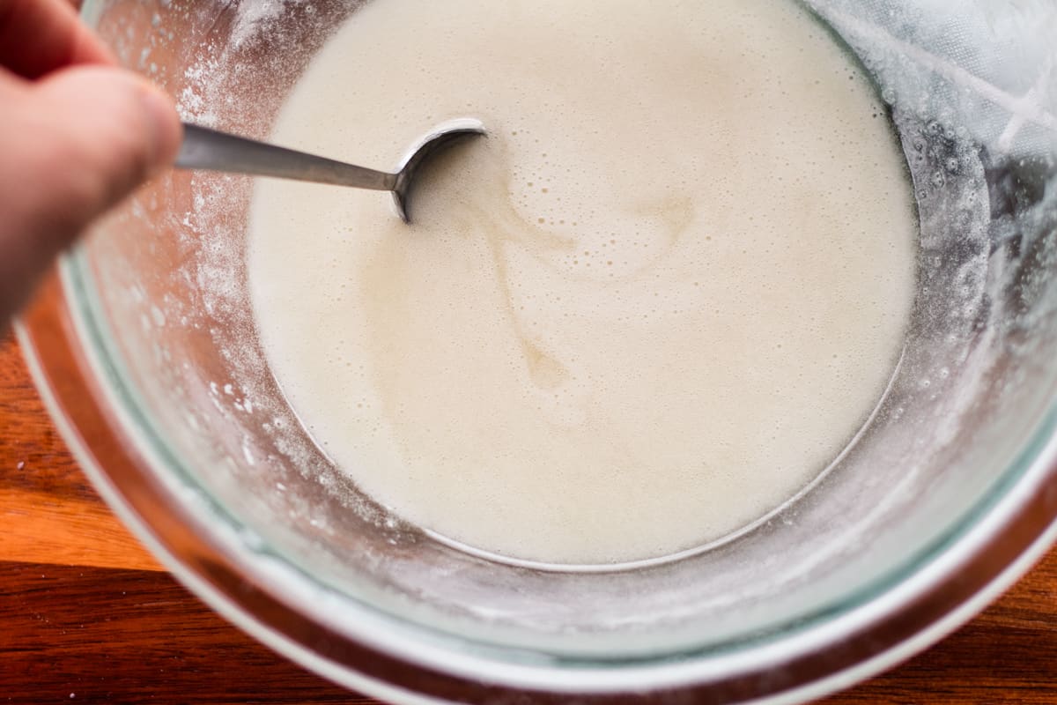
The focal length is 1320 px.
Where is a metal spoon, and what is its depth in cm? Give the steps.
Position in the image: (311, 165)
Opposite edges: (178, 157), (482, 133)
Size in pixels = √((482 - 178)² + (157 - 133)²) = 305 px
Physical size ≈ 8.5 cm
Depth = focal length × physical size / size in pixels = 1320 × 8.5 / 305 = 36.8 cm
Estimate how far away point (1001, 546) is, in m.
0.357
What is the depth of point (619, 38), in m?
0.488
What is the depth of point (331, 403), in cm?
47.0
